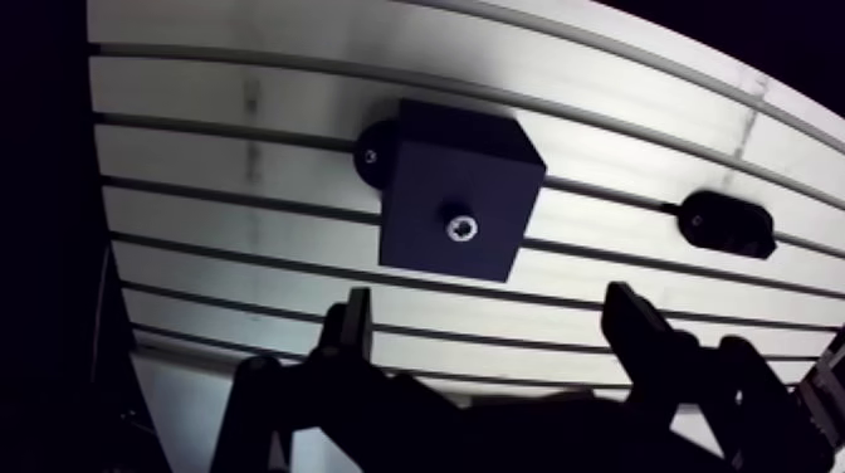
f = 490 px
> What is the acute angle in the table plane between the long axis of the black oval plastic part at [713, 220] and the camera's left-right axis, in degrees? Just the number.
1
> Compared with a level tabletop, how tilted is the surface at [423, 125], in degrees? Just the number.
90
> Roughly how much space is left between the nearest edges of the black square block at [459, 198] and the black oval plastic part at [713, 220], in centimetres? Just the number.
15.0
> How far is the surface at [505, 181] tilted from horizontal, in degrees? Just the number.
1
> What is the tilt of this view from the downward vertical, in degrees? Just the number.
33
